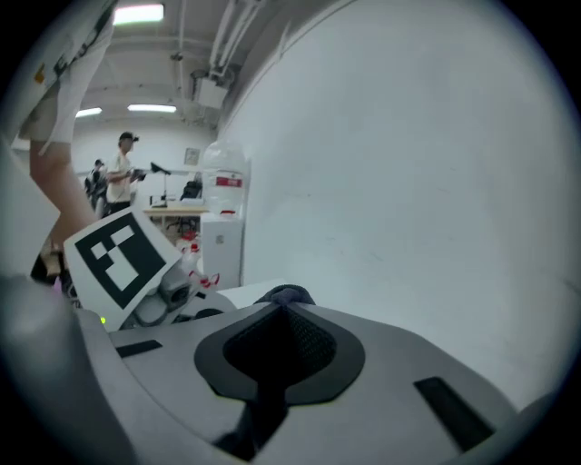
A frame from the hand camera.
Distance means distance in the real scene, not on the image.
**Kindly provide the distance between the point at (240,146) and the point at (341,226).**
910 mm

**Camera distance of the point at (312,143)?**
413 mm

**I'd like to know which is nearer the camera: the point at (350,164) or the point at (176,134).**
the point at (350,164)

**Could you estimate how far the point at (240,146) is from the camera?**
845 mm

